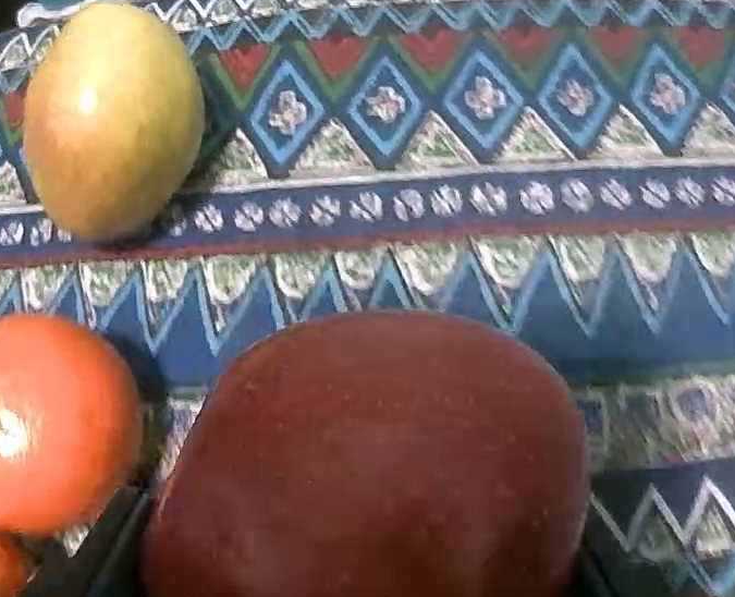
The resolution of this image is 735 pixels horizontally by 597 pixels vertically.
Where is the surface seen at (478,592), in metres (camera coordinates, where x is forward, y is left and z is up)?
(0.072, -0.013, -0.034)

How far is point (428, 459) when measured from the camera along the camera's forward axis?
0.244 feet

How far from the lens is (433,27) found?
0.243 m

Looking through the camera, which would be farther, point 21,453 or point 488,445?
point 21,453

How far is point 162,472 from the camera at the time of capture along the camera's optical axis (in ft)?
0.656

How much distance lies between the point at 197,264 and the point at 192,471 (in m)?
0.151

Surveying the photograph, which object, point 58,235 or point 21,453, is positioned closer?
point 21,453

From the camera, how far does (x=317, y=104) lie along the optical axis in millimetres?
245

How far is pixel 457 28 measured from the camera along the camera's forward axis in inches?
9.54

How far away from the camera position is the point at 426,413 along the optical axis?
3.06 inches

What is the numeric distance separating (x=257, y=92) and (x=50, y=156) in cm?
8.7

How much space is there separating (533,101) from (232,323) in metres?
0.134

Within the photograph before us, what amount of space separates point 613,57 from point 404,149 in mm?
90

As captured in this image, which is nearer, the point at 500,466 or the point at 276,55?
the point at 500,466

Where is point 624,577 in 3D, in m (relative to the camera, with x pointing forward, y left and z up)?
(0.082, -0.036, -0.038)

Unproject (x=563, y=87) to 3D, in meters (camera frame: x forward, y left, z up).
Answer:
(0.235, -0.073, 0.079)

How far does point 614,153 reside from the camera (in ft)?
0.739

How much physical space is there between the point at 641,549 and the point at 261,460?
139mm

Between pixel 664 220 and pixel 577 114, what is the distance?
0.050 m

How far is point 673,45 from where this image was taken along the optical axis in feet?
0.757

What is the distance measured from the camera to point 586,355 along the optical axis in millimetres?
200

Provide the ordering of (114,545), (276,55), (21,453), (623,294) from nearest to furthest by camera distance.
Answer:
(114,545), (21,453), (623,294), (276,55)

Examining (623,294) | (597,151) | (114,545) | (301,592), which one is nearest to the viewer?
(301,592)
